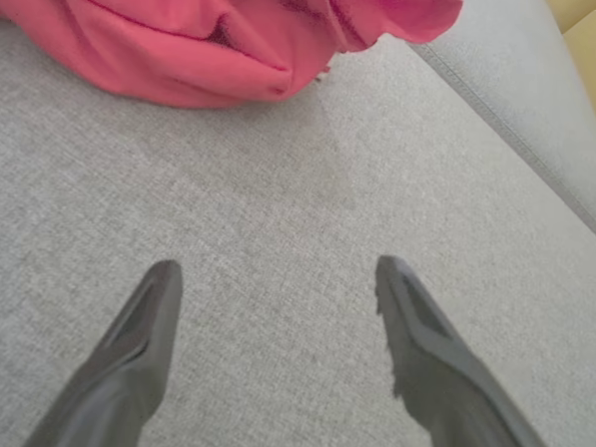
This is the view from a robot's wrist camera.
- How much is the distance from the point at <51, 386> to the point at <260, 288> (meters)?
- 0.072 m
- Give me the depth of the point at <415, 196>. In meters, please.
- 0.259 m
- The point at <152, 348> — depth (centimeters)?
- 8.1 cm
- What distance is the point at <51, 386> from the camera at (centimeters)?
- 12.0 cm
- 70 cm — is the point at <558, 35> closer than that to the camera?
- no
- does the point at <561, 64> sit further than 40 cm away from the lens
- yes
